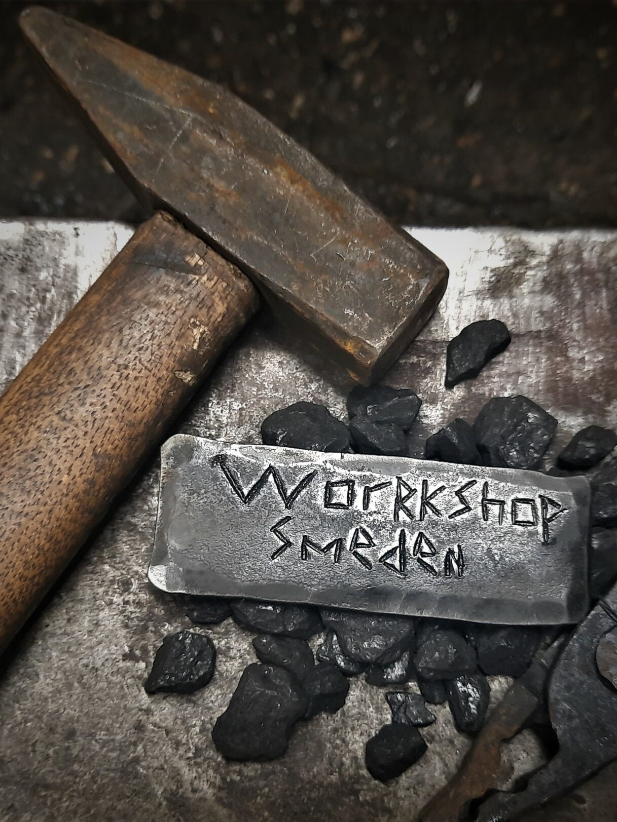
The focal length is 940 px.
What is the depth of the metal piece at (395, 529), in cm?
24.8
